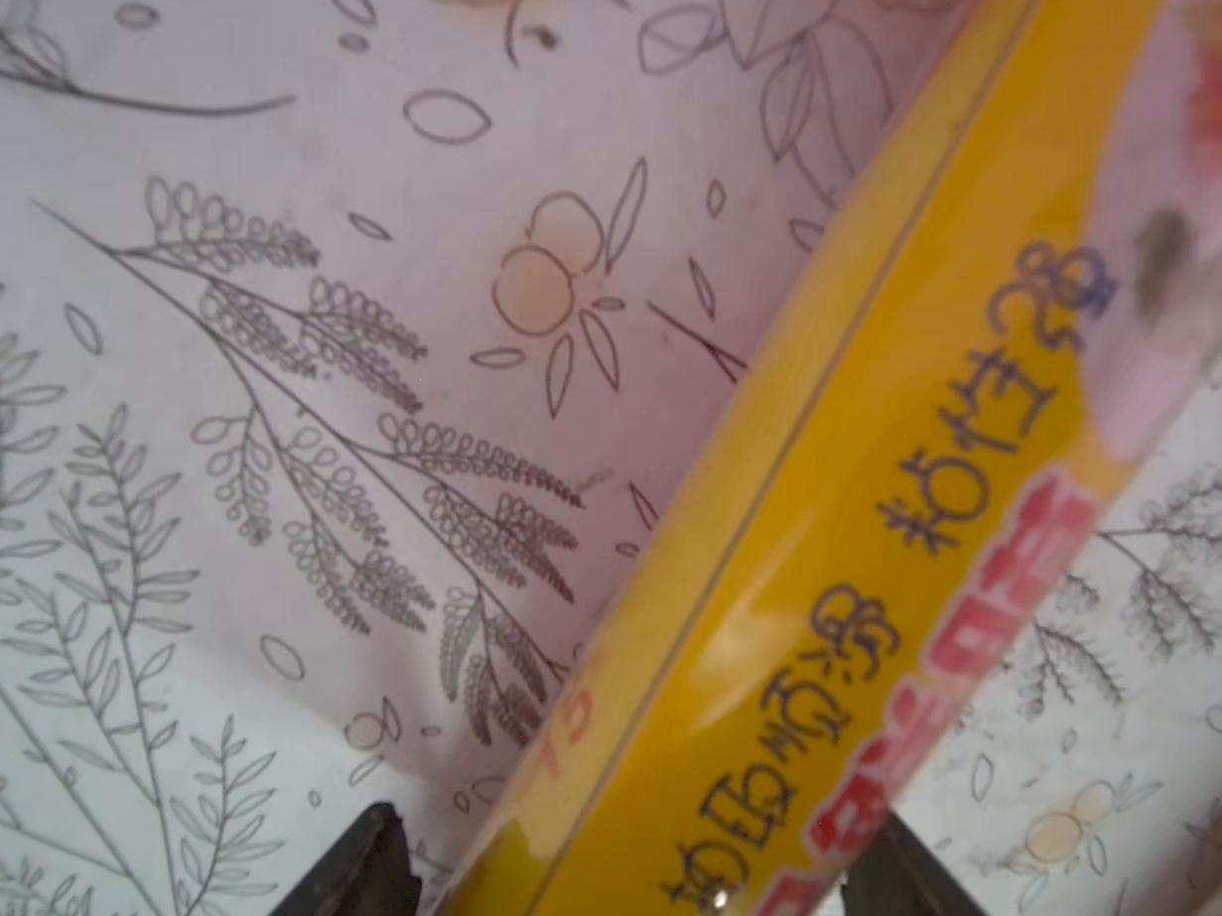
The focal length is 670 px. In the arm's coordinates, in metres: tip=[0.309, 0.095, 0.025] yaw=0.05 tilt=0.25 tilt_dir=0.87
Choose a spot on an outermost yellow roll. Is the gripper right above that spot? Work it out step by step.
Outermost yellow roll: pixel (610, 887)
Where the gripper would land: (640, 820)
Error right in the picture ≈ -0.006 m
Error up in the picture ≈ 0.012 m (measured parallel to the ground, though from here the point appears below the landing spot)
Picture right, in the arm's axes = (cos(yaw), sin(yaw)) = (cos(0.05), sin(0.05)) = (0.999, 0.050)
Picture up, in the arm's axes = (-sin(yaw), cos(yaw)) = (-0.050, 0.999)
Move = error right * picture right + error up * picture up = -0.006 * (0.999, 0.050) + 0.012 * (-0.050, 0.999) = (-0.007, 0.012) m
Goal = tip + move = (0.309, 0.095) + (-0.007, 0.012) = (0.302, 0.107) m
Length of the move = sqrt((-0.007)^2 + 0.012^2) = 0.014 m
Lined up (within 0.02 m)? 0.014 < 0.02, so yes
